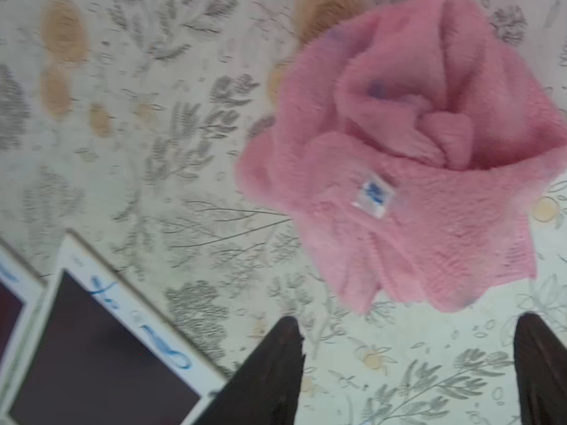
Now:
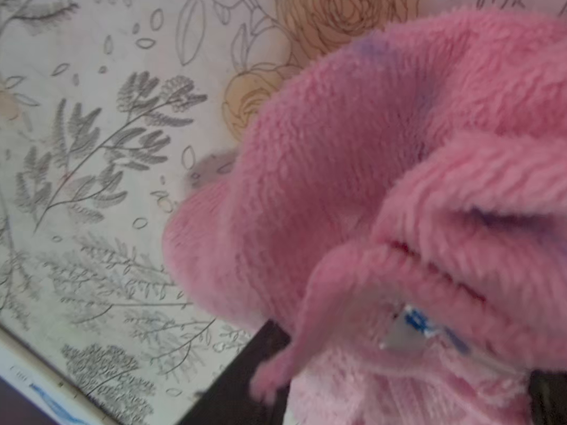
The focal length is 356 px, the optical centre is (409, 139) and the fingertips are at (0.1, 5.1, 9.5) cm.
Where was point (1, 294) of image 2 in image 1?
[128, 254]
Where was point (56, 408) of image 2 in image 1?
[159, 344]
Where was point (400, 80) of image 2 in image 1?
[349, 48]
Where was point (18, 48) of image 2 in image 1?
[156, 76]
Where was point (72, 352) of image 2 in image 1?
[172, 293]
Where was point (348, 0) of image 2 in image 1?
[328, 15]
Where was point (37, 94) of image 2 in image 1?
[164, 102]
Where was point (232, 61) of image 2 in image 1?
[271, 59]
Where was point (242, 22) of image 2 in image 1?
[275, 37]
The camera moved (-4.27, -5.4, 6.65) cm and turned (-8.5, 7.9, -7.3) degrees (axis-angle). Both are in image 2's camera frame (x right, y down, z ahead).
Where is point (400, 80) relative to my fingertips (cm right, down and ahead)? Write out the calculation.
In image 1: (349, 48)
Lens distortion: small, but non-square pixels can throw off triangulation
Depth by eye ≈ 7.5 cm
Right of the camera = (x - centre x) × depth / focal length = (400 - 409) × 7.5 / 356 = -0.2 cm
Down from the camera = (y - centre y) × depth / focal length = (80 - 139) × 7.5 / 356 = -1.2 cm
From the fingertips = (right, down, depth) - fingertips = (-0.2, -1.2, 7.5) - (0.1, 5.1, 9.5) = (-0.3, -6.3, -2.0) cm
Would closing now pinch that exact spot? no
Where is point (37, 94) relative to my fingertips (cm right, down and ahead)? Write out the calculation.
In image 1: (164, 102)
Lens distortion: small
Corrected for the turn = (164, 102) rotated by (8.5, -7.9, 7.3) degrees = (84, 0)
Parallax in y = 0 - 94 = -94 px
Pixels from centre = 0 - 139 = -139 px
Depth = (focal length × move down - pixels from centre × move ahead) / parallax = (356 × (-5.4) - (-139) × 6.65) / (-94) = (-1922.4 - (-924.35)) / (-94) = -998.05 / (-94) = 10.6 cm
Right of the camera = (x - centre x) × depth / focal length = (37 - 409) × 10.6 / 356 = -11.1 cm
Down from the camera = (y - centre y) × depth / focal length = (94 - 139) × 10.6 / 356 = -1.3 cm
From the fingertips = (right, down, depth) - fingertips = (-11.1, -1.3, 10.6) - (0.1, 5.1, 9.5) = (-11.2, -6.4, 1.1) cm
Would closing now pinch that exact spot? no
